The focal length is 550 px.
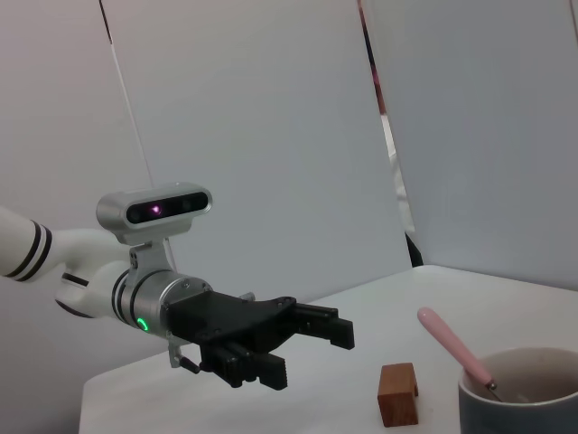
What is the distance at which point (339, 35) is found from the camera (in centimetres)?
91.5

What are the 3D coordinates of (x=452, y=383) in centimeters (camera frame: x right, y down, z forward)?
(14.8, 15.6, 52.1)

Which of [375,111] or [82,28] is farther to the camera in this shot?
[375,111]

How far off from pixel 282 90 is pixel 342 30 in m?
0.150

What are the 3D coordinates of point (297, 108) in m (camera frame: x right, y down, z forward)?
(0.004, -0.180, 0.895)

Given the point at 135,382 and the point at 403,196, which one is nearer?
the point at 135,382

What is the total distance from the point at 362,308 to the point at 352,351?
16.5 centimetres

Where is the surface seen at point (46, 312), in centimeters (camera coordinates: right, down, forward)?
(-35.4, 13.4, 78.7)

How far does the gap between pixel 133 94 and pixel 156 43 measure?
0.084 m

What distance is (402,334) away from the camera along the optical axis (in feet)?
2.220

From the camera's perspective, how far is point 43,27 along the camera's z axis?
771 mm

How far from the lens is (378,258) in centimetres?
96.0

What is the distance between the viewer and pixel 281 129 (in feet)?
2.910

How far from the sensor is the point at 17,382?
0.777 meters

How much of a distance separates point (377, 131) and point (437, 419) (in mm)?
579

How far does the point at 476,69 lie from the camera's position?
2.401 feet

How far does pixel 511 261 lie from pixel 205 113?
0.503 m

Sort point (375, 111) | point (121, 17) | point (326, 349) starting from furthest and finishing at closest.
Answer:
point (375, 111), point (121, 17), point (326, 349)

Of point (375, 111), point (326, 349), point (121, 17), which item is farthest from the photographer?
point (375, 111)

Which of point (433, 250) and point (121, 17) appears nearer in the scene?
point (121, 17)

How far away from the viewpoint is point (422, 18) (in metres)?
0.802

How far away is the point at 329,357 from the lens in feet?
2.143

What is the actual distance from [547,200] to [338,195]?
0.340m
